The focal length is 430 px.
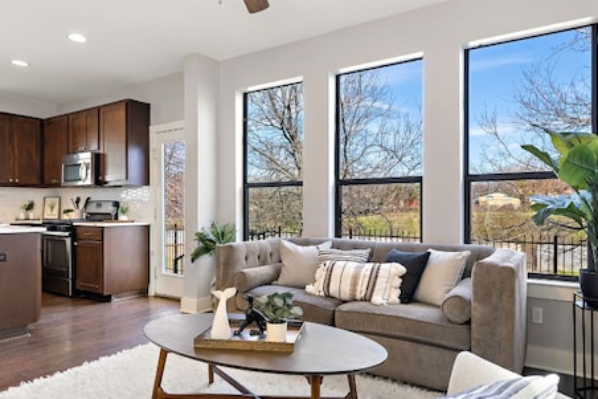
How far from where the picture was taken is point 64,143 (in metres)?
6.51

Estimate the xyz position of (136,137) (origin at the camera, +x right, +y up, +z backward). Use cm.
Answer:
(-211, 81, -570)

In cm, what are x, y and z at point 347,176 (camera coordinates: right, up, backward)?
(48, 22, -424)

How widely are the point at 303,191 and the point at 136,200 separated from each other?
2786 mm

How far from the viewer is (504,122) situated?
11.2 feet

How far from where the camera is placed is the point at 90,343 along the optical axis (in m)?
3.63

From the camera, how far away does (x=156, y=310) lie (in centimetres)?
483

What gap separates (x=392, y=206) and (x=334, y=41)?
1.71m

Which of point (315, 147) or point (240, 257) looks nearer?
point (240, 257)

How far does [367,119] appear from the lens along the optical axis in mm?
4169

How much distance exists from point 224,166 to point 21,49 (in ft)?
8.04

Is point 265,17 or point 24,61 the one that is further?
point 24,61

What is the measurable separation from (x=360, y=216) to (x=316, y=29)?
187cm

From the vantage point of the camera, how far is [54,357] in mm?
3305

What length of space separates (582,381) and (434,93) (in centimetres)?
239

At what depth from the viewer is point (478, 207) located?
11.4ft

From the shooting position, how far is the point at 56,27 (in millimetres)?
4175

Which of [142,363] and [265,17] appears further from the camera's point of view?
[265,17]

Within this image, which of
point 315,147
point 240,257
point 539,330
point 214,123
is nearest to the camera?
point 539,330

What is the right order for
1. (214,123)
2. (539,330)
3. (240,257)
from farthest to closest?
(214,123) > (240,257) > (539,330)

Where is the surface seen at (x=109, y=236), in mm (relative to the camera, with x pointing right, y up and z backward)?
(-2320, -460, -5336)

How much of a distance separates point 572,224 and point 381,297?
4.99 ft

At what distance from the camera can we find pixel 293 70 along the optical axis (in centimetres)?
453
